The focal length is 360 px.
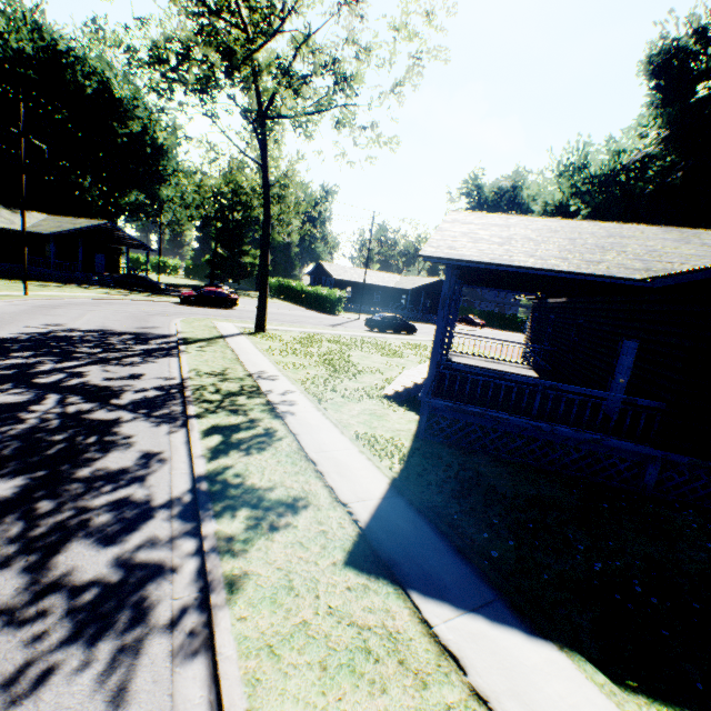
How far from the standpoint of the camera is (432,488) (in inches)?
269

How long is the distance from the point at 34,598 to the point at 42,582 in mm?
199

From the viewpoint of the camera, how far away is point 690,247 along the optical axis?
353 inches

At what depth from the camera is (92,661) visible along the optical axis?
3.16 metres

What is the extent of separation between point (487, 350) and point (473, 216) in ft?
62.8

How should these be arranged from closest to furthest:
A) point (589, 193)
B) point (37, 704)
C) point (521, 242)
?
1. point (37, 704)
2. point (521, 242)
3. point (589, 193)

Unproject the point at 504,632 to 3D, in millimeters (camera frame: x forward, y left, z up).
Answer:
(3898, -1639, -3040)

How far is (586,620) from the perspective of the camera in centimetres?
433

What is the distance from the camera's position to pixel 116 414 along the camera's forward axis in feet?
26.4

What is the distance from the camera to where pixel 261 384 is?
37.4ft

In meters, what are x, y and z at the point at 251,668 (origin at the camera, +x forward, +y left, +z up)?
(3.18, 0.93, -2.80)

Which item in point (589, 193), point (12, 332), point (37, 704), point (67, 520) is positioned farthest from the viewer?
point (589, 193)

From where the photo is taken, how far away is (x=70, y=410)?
7926mm

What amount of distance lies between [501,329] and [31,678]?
65137mm

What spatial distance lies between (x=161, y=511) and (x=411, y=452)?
5111 mm

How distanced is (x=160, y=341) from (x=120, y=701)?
1505 centimetres

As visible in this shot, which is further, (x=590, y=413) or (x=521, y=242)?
(x=590, y=413)

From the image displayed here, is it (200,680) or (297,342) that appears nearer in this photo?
(200,680)

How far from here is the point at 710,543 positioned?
20.7ft

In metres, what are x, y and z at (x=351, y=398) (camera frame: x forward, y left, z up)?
(11.66, 0.13, -1.40)

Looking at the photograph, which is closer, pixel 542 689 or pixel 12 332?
pixel 542 689

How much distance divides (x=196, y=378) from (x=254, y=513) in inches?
276

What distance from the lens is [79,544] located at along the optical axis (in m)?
4.38
